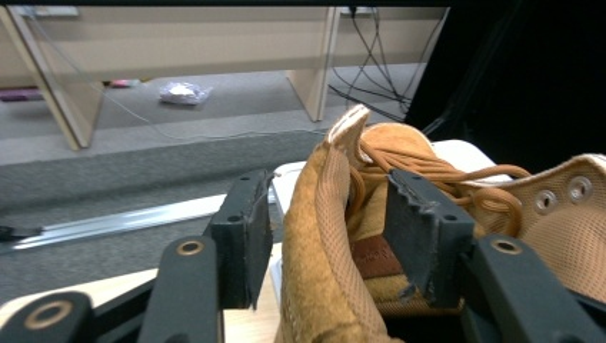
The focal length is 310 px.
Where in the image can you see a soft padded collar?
[322,236]

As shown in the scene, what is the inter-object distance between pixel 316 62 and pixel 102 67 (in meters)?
0.958

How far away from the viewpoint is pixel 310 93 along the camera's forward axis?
5.986ft

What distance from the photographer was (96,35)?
120.4 centimetres

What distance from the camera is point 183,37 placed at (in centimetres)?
129.2

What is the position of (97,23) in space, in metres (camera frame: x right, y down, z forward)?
(-0.785, -0.567, 1.177)

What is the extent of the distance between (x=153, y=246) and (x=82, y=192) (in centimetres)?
44.7

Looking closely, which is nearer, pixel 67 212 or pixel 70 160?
pixel 67 212

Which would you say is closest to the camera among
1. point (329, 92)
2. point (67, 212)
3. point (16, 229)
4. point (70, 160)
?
point (16, 229)

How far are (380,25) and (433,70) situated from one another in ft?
1.180

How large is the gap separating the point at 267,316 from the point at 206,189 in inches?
42.65

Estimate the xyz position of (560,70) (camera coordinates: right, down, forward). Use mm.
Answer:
(905, -354, 1079)

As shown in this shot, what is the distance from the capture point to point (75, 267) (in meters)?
1.060

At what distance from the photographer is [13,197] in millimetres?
1245

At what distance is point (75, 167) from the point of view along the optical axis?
1396 millimetres

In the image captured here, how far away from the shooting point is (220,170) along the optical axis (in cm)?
146.8

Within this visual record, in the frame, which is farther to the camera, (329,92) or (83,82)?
(329,92)

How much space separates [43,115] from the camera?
5.413ft
